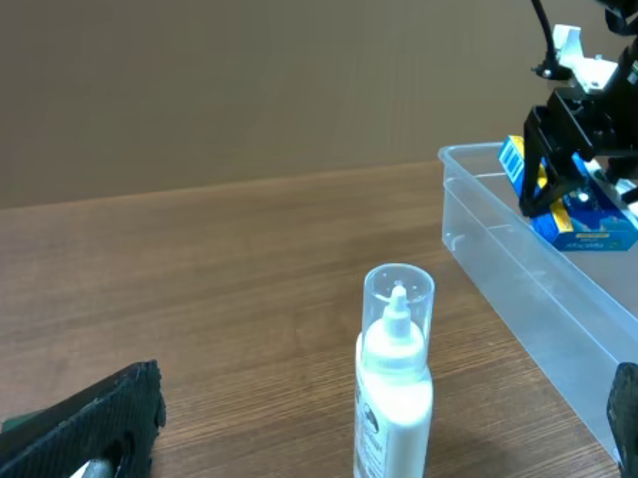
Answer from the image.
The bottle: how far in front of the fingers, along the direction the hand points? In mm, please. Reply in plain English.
About 75 mm along the axis.
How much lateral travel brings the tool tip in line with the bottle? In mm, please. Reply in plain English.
About 2 mm to the right.
